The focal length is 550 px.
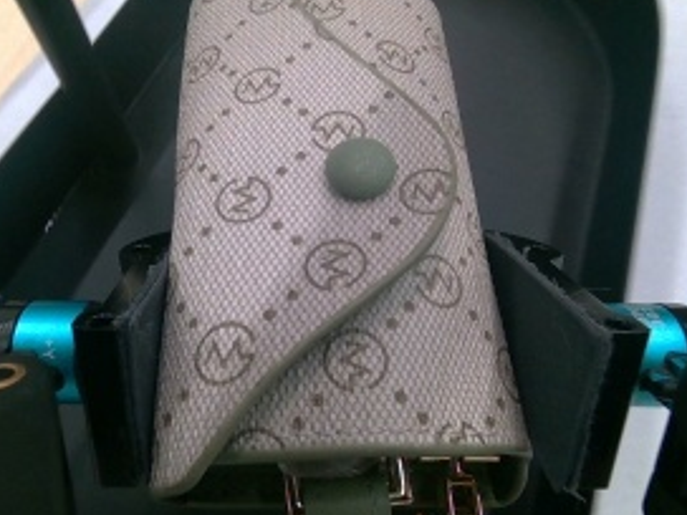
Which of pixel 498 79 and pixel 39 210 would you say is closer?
pixel 39 210

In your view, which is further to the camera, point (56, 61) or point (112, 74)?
point (112, 74)

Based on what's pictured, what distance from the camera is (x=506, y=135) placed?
0.593 ft

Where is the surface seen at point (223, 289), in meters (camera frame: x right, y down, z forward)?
(-0.018, 0.005, 0.080)

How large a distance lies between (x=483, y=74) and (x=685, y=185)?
0.231 feet

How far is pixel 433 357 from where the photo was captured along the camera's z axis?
0.08 metres

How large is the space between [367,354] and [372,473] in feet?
0.06

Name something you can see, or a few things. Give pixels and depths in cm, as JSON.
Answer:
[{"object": "beige monogrammed snap-buttoned key pouch", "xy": [332, 241], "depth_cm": 8.1}]

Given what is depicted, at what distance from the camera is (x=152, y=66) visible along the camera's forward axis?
0.612 ft

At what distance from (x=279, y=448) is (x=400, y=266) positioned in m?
0.03

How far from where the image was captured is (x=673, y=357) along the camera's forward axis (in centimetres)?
8.2

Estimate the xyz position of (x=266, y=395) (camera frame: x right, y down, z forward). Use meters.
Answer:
(-0.011, 0.019, 0.073)

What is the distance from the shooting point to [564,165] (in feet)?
0.58

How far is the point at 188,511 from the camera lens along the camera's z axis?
125 mm

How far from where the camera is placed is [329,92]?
0.10 metres

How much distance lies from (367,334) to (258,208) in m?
0.03

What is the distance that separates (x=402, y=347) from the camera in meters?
0.08

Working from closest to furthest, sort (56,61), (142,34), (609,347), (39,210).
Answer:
(609,347), (56,61), (39,210), (142,34)
